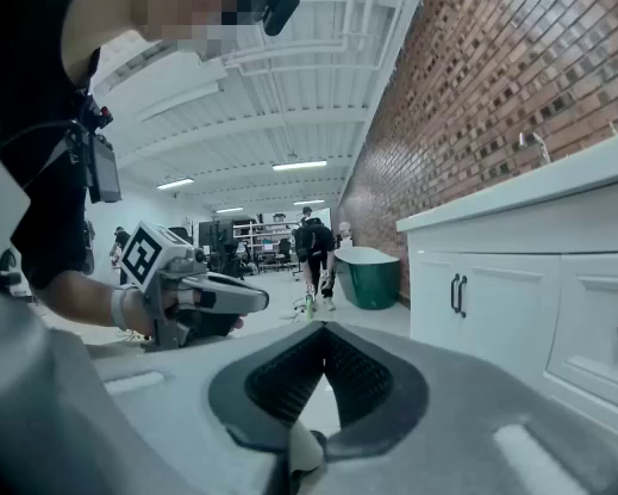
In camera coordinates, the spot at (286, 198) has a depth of 4.6 metres.
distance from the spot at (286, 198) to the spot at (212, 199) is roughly 2.0 metres
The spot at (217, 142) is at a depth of 2.7 metres.
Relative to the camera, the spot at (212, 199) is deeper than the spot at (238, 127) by 2.0 metres.
